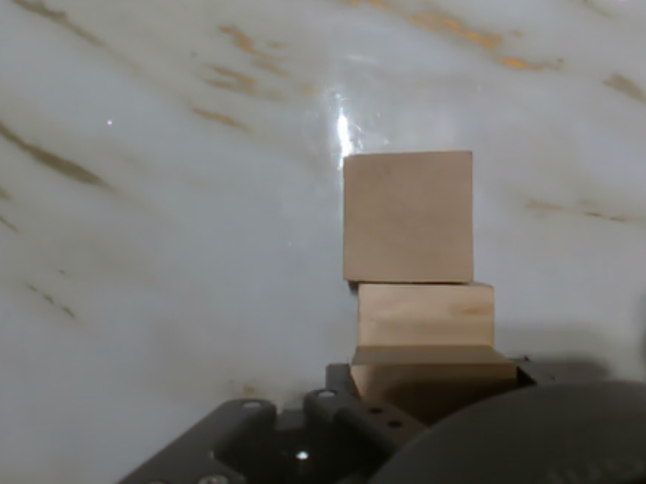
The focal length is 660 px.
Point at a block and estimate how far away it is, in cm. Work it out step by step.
Location: (406, 189)
Edge pixels: (408, 153), (408, 281)
Span in pixels = 281 - 153 = 128 px
True span: about 4.8 cm
Depth = focal length * true span / span in pixels = 660 * 4.8 / 128 = 24.8 cm
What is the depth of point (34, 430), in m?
0.308
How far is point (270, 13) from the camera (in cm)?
30.6
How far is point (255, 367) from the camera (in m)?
0.300
